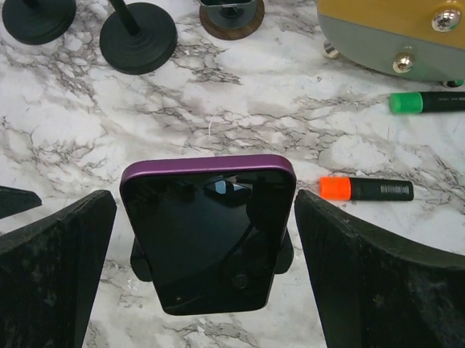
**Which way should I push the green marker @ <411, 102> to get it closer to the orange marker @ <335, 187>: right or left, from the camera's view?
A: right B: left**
B

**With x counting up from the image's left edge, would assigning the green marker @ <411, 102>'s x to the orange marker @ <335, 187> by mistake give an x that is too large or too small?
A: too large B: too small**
A

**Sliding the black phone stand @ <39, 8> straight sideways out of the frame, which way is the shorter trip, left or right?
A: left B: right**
A

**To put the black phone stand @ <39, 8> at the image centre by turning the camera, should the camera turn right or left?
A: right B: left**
B

